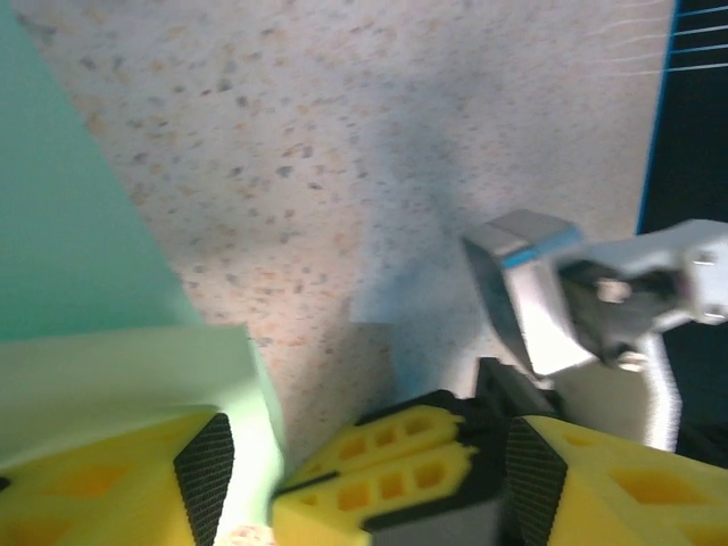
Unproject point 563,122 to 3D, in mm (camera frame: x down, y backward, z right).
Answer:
(-92, -271, 123)

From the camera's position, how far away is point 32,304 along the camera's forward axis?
83 mm

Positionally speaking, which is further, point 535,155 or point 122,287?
point 535,155

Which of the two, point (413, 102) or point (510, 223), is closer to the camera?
point (510, 223)

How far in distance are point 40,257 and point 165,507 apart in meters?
0.053

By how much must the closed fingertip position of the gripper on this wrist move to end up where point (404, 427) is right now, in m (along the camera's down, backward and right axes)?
(0.018, -0.057, 0.012)

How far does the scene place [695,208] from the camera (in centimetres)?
49.7

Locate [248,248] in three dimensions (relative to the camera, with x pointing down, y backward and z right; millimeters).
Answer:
(-6, -118, -31)

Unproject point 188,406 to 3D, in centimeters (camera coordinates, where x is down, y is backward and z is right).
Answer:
(3.3, -10.8, -4.3)

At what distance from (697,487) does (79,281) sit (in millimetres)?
112

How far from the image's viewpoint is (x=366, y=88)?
0.139 metres

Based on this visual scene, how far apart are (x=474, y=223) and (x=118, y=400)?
16.3 centimetres

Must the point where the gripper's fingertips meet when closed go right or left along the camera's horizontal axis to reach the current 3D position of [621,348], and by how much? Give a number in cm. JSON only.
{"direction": "right", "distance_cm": 6.1}

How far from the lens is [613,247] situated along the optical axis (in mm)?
111

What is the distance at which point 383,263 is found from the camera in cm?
16.3

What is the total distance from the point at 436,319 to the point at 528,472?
11.7 centimetres

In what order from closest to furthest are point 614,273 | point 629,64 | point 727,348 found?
1. point 614,273
2. point 629,64
3. point 727,348

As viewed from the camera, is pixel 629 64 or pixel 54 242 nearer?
pixel 54 242

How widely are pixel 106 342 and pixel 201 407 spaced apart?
0.030m

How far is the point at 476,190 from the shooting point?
0.668ft

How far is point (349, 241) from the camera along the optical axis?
147 mm

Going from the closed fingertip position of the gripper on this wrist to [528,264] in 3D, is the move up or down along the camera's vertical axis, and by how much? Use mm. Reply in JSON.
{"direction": "up", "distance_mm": 36}

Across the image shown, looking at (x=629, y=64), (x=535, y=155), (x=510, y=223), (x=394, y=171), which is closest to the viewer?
(x=510, y=223)

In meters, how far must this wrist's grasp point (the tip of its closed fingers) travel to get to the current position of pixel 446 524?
0.041

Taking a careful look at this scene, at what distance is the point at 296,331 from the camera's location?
0.136 metres

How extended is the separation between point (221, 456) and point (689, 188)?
58.7 centimetres

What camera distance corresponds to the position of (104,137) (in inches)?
3.44
